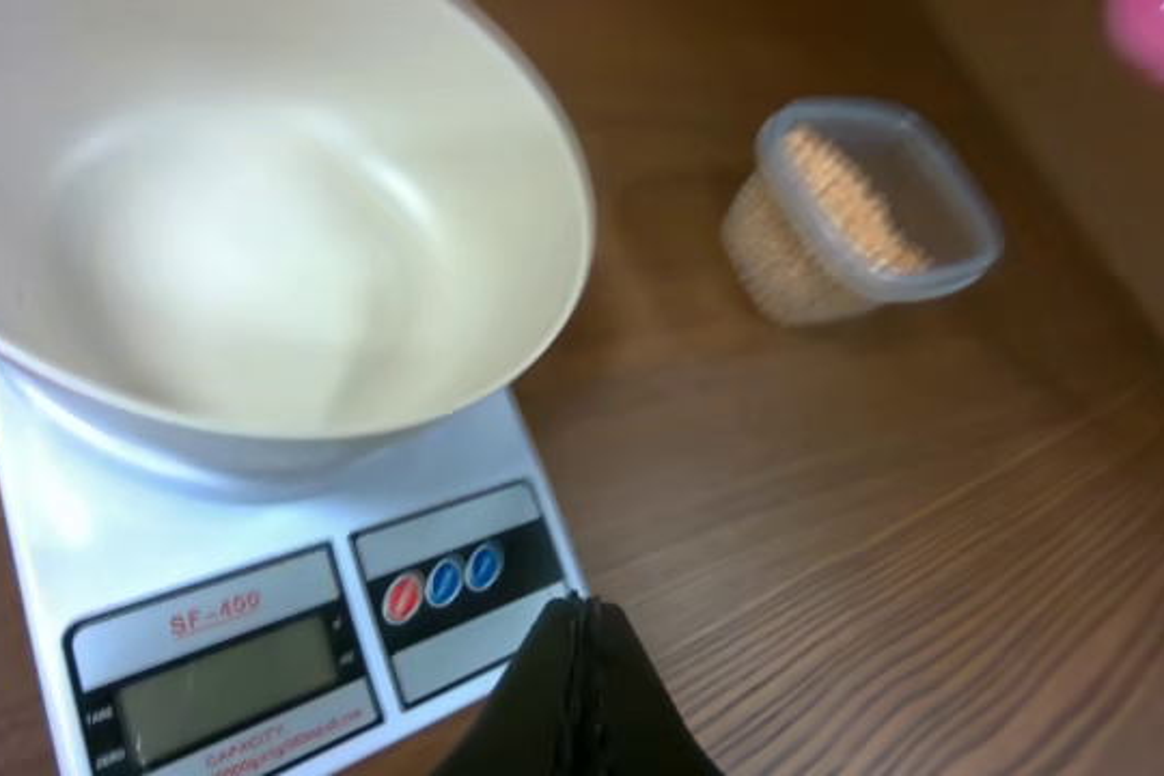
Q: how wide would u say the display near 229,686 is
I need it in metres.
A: Looks like 0.019 m.
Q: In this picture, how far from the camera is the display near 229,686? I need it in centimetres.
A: Roughly 18.6 cm.
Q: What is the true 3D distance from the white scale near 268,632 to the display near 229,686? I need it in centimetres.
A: ~1.6 cm
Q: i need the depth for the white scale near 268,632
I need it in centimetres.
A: Somewhere near 19.5 cm.
